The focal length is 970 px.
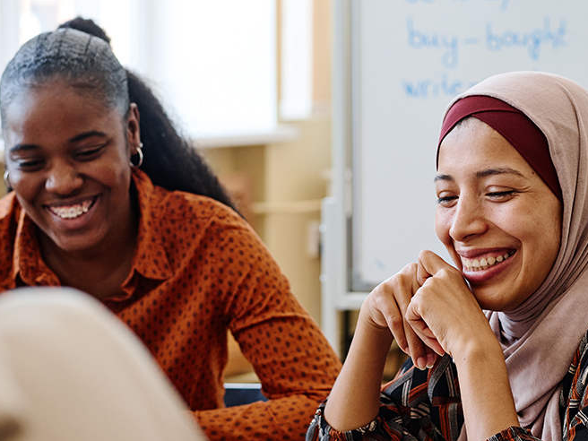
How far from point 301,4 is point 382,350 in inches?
151

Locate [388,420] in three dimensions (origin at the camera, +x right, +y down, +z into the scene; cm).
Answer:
(14, 29, 140)

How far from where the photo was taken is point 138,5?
465cm

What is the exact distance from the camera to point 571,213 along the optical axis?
4.25ft

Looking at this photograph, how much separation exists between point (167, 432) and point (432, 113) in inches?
86.9

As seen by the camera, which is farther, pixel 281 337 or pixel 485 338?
pixel 281 337

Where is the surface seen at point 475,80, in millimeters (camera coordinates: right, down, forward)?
(470, -364, 2505)

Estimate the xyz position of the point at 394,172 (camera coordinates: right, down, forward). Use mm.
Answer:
(267, -127, 2570)

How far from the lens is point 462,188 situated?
1311mm

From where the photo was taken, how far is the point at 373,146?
258 centimetres

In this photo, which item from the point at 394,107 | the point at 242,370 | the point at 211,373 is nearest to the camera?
the point at 211,373

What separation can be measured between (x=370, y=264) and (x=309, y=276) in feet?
8.15

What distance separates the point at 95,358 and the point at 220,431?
107 cm

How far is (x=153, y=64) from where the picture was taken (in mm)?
4781

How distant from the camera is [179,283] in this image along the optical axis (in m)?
1.69

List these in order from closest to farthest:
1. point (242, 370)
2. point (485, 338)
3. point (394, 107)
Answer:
point (485, 338) < point (394, 107) < point (242, 370)

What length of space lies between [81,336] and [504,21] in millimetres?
2260

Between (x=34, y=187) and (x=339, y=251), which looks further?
(x=339, y=251)

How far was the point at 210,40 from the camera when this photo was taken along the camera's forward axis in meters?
4.78

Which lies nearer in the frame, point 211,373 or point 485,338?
point 485,338

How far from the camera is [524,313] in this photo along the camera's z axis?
1.35 meters

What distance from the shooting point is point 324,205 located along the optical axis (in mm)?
2651

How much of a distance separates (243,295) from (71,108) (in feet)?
1.34
